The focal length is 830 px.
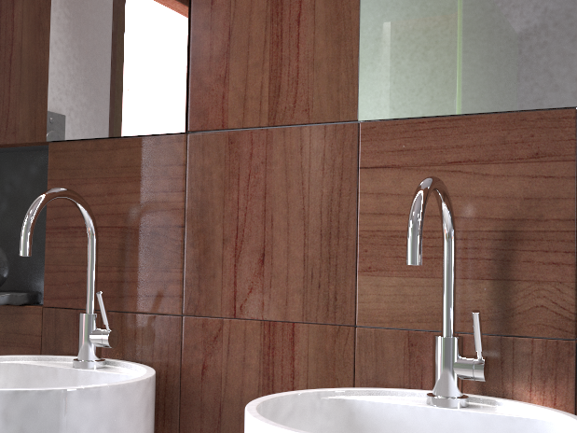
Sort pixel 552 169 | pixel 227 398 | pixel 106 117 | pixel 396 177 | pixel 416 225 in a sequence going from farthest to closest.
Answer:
1. pixel 106 117
2. pixel 227 398
3. pixel 396 177
4. pixel 552 169
5. pixel 416 225

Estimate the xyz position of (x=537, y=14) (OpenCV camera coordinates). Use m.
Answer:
(0.35, -0.28, 1.20)

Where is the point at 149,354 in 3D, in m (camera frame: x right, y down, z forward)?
(-0.24, 0.24, 1.44)

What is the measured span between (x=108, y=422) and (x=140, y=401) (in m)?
0.07

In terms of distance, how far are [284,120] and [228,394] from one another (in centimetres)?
46

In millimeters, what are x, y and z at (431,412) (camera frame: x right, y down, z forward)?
(194, 269, 1147)

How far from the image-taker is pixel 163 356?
4.69ft

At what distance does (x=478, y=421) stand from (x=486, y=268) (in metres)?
0.22

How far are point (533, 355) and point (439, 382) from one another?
0.45ft

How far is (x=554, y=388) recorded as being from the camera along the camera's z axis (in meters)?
1.16

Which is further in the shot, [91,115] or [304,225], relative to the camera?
[91,115]

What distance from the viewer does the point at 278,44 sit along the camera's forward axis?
1.37m

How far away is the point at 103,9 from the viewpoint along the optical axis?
153cm

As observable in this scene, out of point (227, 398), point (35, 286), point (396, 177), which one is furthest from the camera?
point (35, 286)

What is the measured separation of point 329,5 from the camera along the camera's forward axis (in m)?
1.34

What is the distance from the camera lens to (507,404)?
3.78 ft

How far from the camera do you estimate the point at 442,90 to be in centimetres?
125

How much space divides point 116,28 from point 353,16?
46 cm

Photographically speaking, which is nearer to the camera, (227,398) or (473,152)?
(473,152)

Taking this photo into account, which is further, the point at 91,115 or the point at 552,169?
the point at 91,115

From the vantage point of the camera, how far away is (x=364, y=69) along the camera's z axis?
1.30 meters

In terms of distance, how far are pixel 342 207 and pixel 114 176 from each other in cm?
45

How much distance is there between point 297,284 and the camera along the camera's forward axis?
1.33 m
